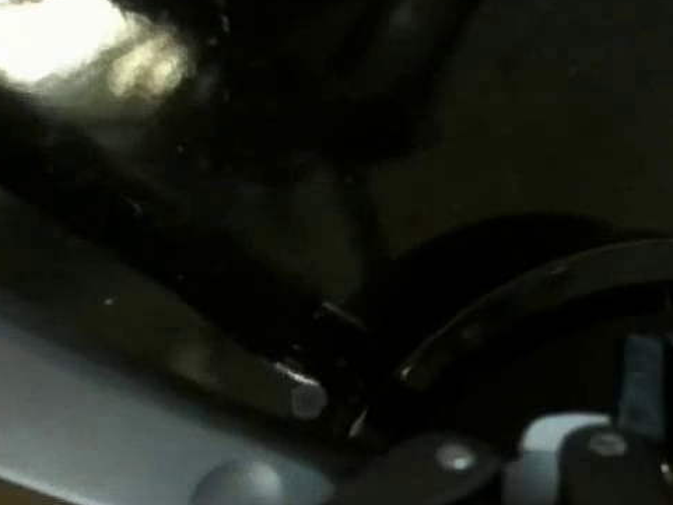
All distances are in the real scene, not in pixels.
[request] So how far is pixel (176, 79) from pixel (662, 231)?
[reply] Just about 15.0 centimeters.
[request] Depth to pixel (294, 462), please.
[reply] I'd estimate 21.3 centimeters.
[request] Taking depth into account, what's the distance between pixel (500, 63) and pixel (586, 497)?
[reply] It's about 19.8 centimeters.
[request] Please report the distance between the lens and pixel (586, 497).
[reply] Approximately 11.0 centimeters.
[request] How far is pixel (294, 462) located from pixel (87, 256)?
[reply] About 10.4 centimeters apart.
